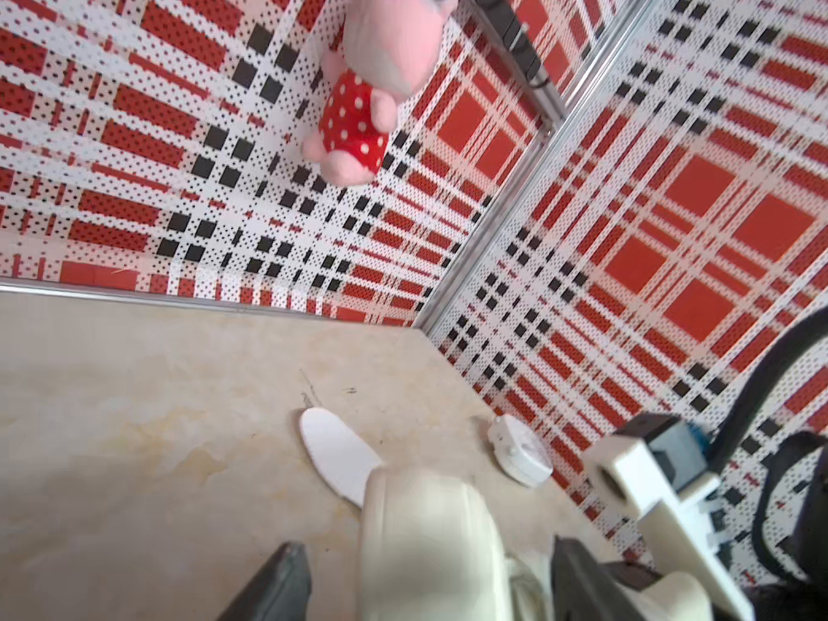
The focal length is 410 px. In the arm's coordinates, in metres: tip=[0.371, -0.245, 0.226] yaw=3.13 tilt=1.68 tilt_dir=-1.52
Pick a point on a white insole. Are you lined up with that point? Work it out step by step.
White insole: pixel (336, 452)
Where the gripper would land if it went straight down: (411, 583)
Gap right in the picture: about 0.014 m, after correcting for the viewing angle (in raw pixels, the point is left of the landing spot)
Gap up in the picture: about 0.284 m
Picture right, in the arm's axes = (cos(yaw), sin(yaw)) = (cos(3.13), sin(3.13)) = (-1.000, 0.012)
Picture up, in the arm's axes = (-sin(yaw), cos(yaw)) = (-0.012, -1.000)
Move = gap right * picture right + gap up * picture up = 0.014 * (-1.000, 0.012) + 0.284 * (-0.012, -1.000) = (-0.017, -0.284) m
New position = tip + move = (0.371, -0.245) + (-0.017, -0.284) = (0.354, -0.529) m
Distance to move = sqrt((-0.017)^2 + (-0.284)^2) = 0.285 m
Lined up (within 0.02 m)? 0.285 >= 0.02, so no
